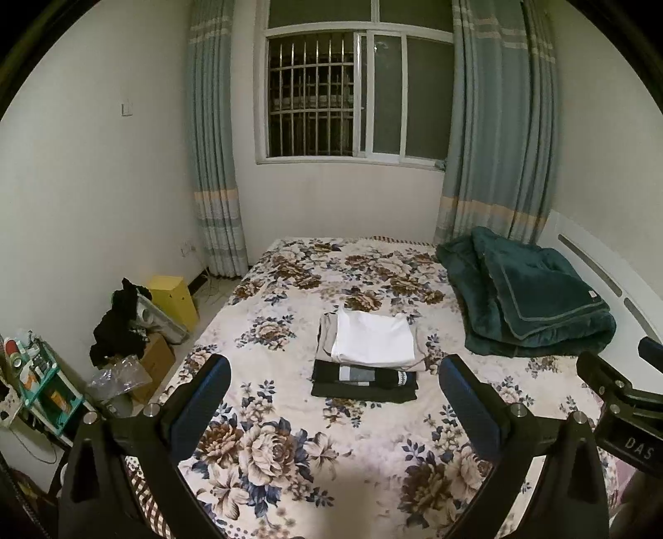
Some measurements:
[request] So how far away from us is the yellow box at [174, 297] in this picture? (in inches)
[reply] Approximately 55.1 inches.
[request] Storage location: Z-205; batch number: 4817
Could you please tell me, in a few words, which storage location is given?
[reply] Z-205
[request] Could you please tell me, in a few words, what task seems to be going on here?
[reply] Folding and stacking clothes
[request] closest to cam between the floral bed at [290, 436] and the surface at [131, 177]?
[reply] I'd say the floral bed at [290, 436].
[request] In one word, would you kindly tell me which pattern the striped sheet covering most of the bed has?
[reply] Floral
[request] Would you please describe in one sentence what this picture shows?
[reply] Black gripper jaws reach toward a small stack of folded fabric on a flower-patterned bed, with a folded dark green blanket to the right and a curtained window behind.
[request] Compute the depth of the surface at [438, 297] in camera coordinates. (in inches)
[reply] Roughly 44.1 inches from the viewpoint.
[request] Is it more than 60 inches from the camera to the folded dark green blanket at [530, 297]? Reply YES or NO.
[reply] NO
